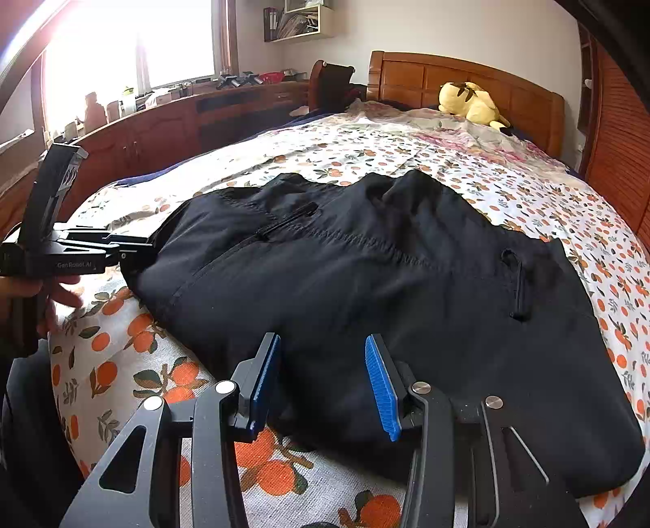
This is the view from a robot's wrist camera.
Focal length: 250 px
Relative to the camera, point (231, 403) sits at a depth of 0.07 m.
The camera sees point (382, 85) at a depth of 1.38 m.
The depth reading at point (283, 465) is 0.09 m.
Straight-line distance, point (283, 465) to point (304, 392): 0.04 m.
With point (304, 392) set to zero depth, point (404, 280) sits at 0.03 m.
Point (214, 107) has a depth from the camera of 1.01 m.
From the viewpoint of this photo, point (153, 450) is 0.04 m away.
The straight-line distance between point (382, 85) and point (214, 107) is 1.16 m.
